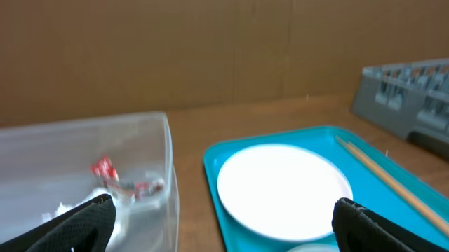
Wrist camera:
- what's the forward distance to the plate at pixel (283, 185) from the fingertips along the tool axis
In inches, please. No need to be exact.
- 8 in
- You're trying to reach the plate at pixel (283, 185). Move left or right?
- right
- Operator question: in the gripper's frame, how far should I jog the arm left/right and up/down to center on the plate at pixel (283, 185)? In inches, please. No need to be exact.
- 4 in to the right, 6 in down
